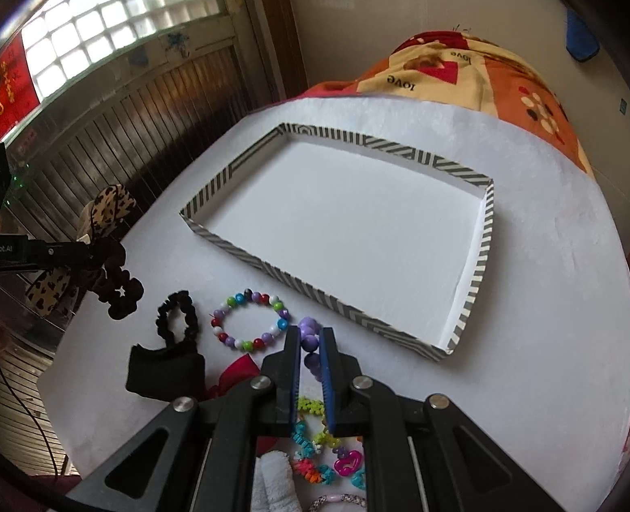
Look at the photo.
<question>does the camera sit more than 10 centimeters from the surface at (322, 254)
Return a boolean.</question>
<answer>True</answer>
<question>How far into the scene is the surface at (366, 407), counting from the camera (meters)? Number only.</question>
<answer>0.065</answer>
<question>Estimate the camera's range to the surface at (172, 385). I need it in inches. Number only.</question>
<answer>6.0</answer>
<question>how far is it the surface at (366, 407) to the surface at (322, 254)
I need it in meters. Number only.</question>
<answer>0.196</answer>
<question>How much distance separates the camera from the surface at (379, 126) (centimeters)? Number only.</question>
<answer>34.6</answer>
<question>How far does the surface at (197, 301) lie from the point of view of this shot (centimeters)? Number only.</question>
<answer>24.3</answer>
